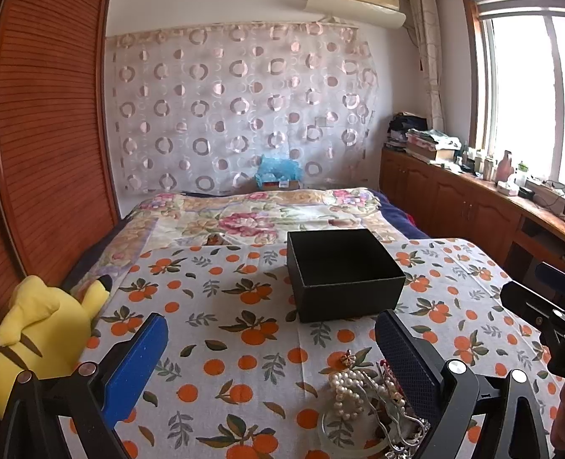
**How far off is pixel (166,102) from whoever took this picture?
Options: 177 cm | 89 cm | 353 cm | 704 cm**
177 cm

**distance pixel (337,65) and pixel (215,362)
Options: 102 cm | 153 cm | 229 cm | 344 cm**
229 cm

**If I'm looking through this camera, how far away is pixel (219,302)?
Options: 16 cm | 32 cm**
32 cm

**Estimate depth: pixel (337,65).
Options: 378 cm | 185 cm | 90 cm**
185 cm

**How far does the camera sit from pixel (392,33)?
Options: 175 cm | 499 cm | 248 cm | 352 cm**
175 cm

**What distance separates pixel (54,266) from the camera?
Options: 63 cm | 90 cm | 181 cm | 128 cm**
63 cm

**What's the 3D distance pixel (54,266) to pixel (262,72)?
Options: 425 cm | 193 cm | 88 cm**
193 cm

